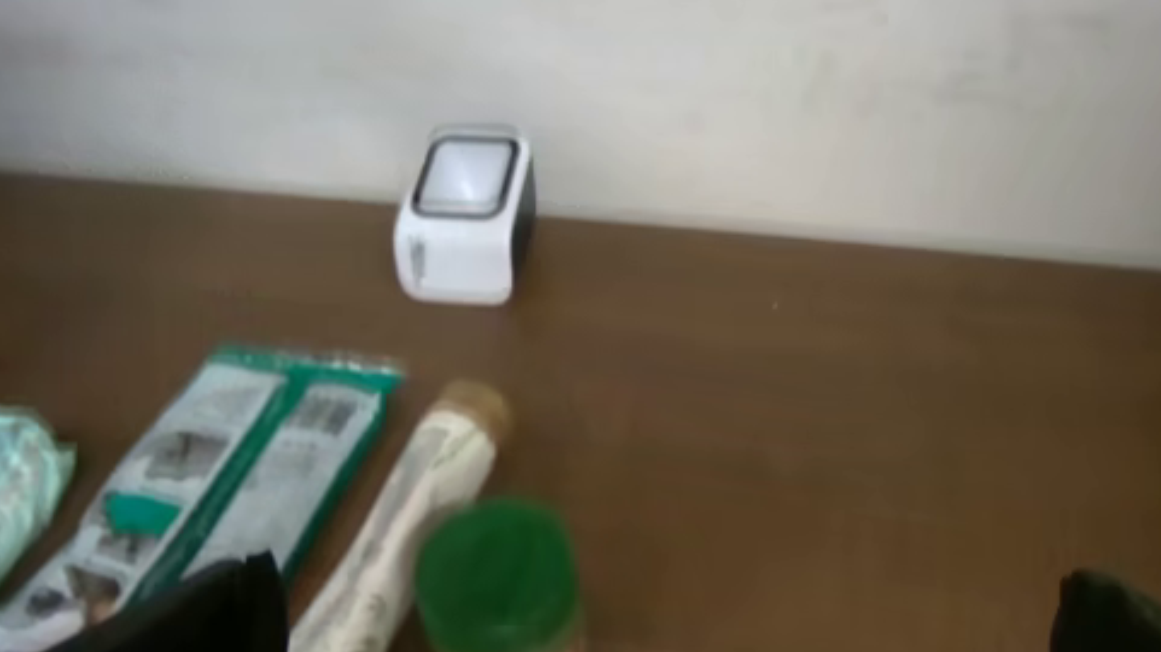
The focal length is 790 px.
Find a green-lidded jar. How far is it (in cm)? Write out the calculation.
Pixel: (498, 600)
Edges: (423, 625), (578, 599)
Size in pixels = √((578 - 423)² + (625 - 599)²) = 157 px
True size ≈ 6.2 cm
Depth = focal length · true size / size in pixels = 790 · 6.2 / 157 = 31.2 cm
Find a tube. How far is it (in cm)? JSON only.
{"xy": [348, 626], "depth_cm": 34.6}
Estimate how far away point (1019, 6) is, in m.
0.53
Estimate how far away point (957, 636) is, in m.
0.38
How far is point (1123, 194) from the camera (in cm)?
59.4
